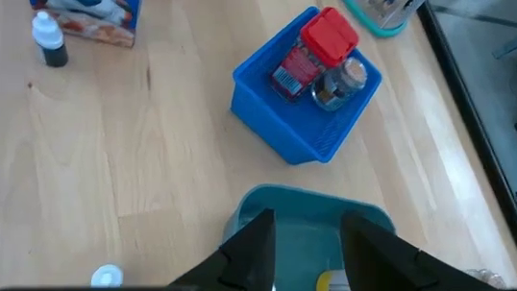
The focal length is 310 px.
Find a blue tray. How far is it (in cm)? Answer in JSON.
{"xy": [297, 138], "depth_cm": 27.1}
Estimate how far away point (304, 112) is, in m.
0.358
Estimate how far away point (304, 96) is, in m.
0.365
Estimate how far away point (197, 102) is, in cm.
30.2
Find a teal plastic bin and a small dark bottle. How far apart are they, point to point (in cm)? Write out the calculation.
Teal plastic bin: at (309, 210), depth ≈ 28.7 cm
Small dark bottle: at (47, 34), depth ≈ 22.3 cm
Gap in the image plane ≈ 23.6 cm
Depth gap = 28.7 - 22.3 = 6.4 cm
Straight-line distance = √(gap in the image plane² + depth gap²) = √(23.6² + 6.4²) = 24.5 cm
